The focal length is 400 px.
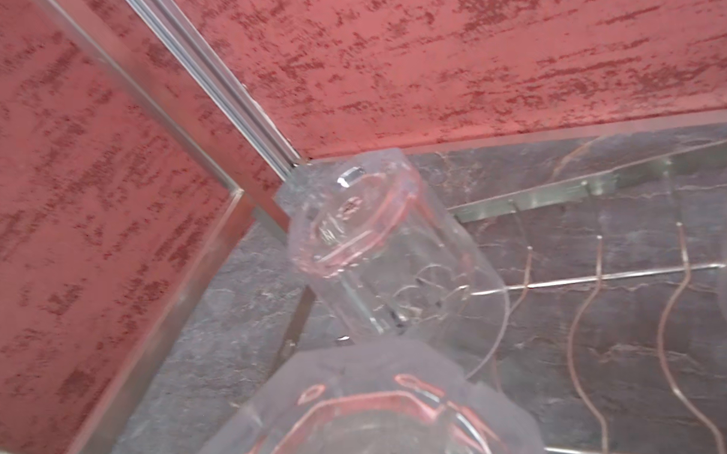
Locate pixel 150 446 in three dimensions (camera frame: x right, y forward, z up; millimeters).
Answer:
(-217, 401, -210)

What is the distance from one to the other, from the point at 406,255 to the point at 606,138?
23.2cm

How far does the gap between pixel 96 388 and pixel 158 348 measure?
463 mm

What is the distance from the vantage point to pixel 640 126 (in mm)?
309

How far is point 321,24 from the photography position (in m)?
0.44

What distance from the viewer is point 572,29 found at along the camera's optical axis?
30.8 cm

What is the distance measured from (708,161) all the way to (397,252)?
0.729 feet

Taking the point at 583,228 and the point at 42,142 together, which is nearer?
the point at 583,228

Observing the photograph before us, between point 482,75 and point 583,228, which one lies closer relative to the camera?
point 583,228

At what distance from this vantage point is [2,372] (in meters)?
0.47

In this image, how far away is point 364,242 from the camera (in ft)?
0.54

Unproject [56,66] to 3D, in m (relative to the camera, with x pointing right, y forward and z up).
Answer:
(-0.364, 0.508, 0.176)

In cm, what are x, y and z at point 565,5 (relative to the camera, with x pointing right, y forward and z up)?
(14.4, 29.9, 14.6)

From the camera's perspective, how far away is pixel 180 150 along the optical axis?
60.3 centimetres

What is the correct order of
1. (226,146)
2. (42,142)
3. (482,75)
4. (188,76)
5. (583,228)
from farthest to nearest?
(226,146) > (188,76) > (42,142) > (482,75) > (583,228)

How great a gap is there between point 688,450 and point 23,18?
2.267 feet

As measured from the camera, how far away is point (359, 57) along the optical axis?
1.481 ft

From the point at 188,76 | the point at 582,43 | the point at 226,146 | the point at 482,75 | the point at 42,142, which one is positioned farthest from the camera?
the point at 226,146

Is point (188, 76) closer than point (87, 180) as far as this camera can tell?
No

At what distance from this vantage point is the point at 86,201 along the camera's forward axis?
529 millimetres

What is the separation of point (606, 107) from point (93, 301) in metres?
0.62

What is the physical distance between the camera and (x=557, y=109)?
36.6 centimetres

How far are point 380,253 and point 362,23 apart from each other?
0.32 meters
